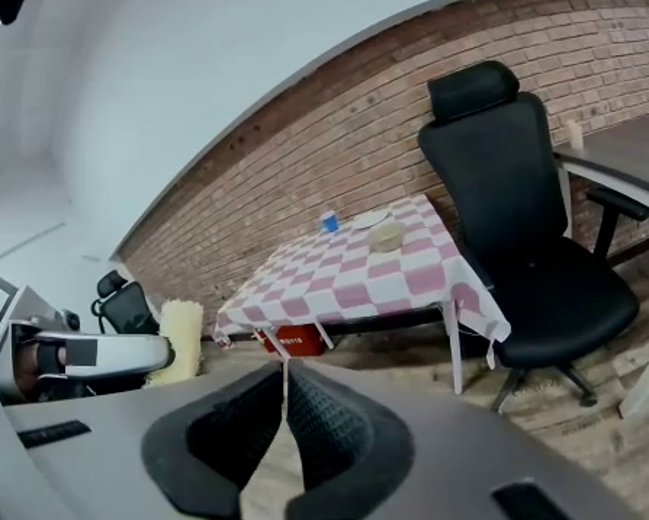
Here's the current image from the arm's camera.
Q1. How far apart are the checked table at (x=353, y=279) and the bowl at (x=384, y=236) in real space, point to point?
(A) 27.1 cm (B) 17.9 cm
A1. (B) 17.9 cm

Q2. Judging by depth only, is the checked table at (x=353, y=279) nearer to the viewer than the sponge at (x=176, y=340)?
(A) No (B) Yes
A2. (A) No

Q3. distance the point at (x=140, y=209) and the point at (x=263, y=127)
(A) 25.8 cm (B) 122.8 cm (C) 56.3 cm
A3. (B) 122.8 cm

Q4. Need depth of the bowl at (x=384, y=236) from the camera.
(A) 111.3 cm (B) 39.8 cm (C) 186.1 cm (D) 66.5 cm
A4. (D) 66.5 cm

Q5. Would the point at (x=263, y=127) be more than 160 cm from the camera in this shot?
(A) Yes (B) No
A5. (B) No

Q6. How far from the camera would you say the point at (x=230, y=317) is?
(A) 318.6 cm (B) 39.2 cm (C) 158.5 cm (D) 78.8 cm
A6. (D) 78.8 cm

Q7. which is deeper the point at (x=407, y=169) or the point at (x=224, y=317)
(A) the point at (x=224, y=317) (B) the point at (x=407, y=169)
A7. (B) the point at (x=407, y=169)

